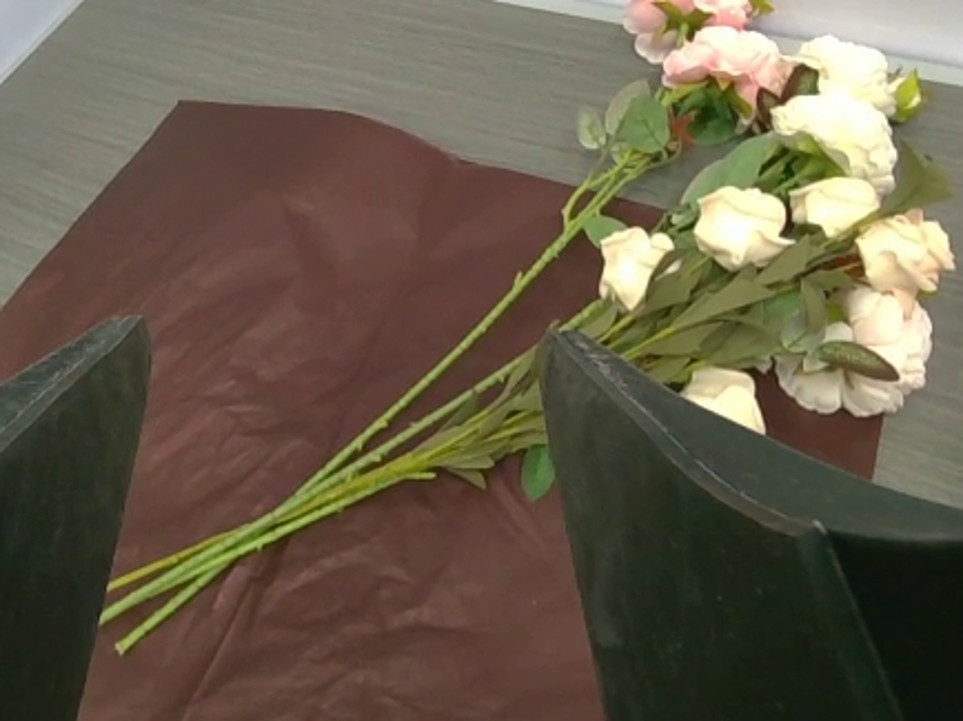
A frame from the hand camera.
Query: How far does the arm still need to advance before the fingertips are even with the dark red paper @ <305, 258>?
(A) 52.4 centimetres
(B) 28.1 centimetres
(C) 15.1 centimetres
(D) 8.1 centimetres
Result: B
Query: Which way should the end effector shift to line up with the dark red paper @ <305, 258>, left or right?
(A) right
(B) left
Result: B
